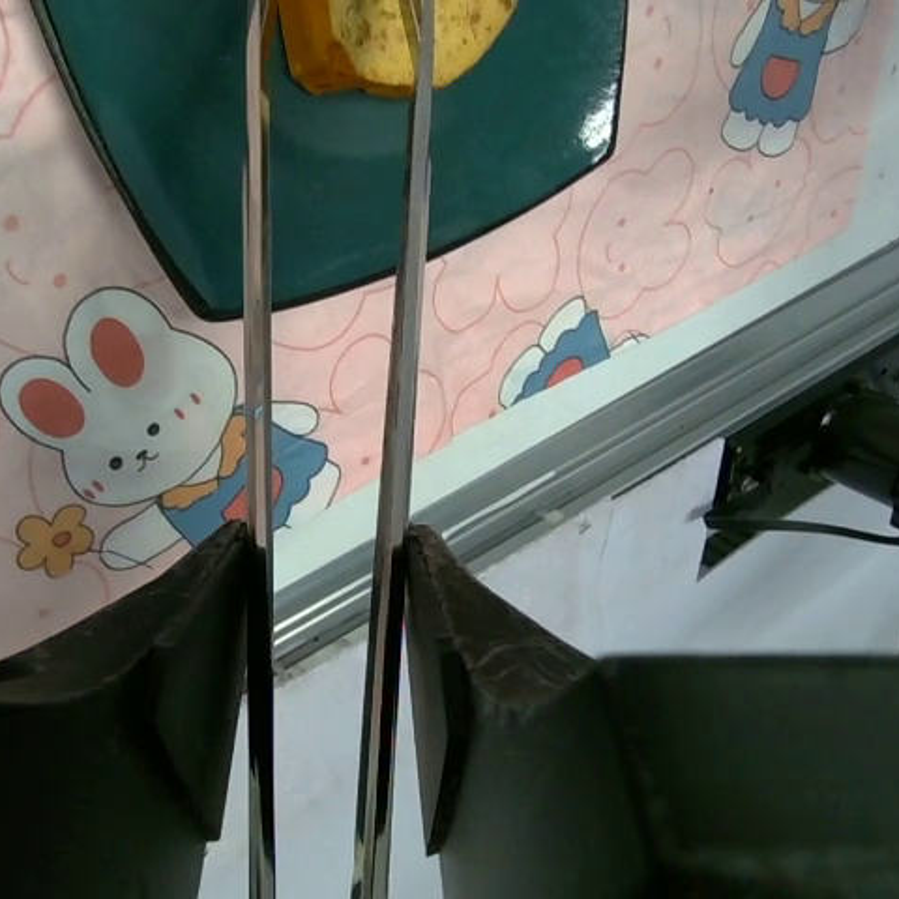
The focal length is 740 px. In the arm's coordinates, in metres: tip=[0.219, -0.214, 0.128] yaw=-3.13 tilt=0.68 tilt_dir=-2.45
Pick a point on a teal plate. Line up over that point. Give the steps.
Teal plate: at (150, 66)
Spot straight below the gripper: (149, 370)
Gap right in the picture ~ 0.003 m
Gap up in the picture ~ 0.087 m
Picture right, in the arm's axes = (cos(yaw), sin(yaw)) = (cos(-3.13), sin(-3.13)) = (-1.000, -0.012)
Picture up, in the arm's axes = (-sin(yaw), cos(yaw)) = (0.012, -1.000)
Move = gap right * picture right + gap up * picture up = 0.003 * (-1.000, -0.012) + 0.087 * (0.012, -1.000) = (-0.002, -0.087) m
Goal = tip + move = (0.219, -0.214) + (-0.002, -0.087) = (0.217, -0.301) m
Distance to move = sqrt((-0.002)**2 + (-0.087)**2) = 0.087 m
Lined up before moving (within 0.02 m)? 0.087 >= 0.02, so no
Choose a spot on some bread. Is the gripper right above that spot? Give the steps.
Bread: at (345, 45)
Spot straight below the gripper: (149, 370)
Gap right in the picture ~ 0.050 m
Gap up in the picture ~ 0.091 m
Picture right, in the arm's axes = (cos(yaw), sin(yaw)) = (cos(-3.13), sin(-3.13)) = (-1.000, -0.012)
Picture up, in the arm's axes = (-sin(yaw), cos(yaw)) = (0.012, -1.000)
Move = gap right * picture right + gap up * picture up = 0.050 * (-1.000, -0.012) + 0.091 * (0.012, -1.000) = (-0.049, -0.092) m
Goal = tip + move = (0.219, -0.214) + (-0.049, -0.092) = (0.170, -0.306) m
Distance to move = sqrt((-0.049)**2 + (-0.092)**2) = 0.104 m
Lined up (within 0.02 m)? 0.104 >= 0.02, so no
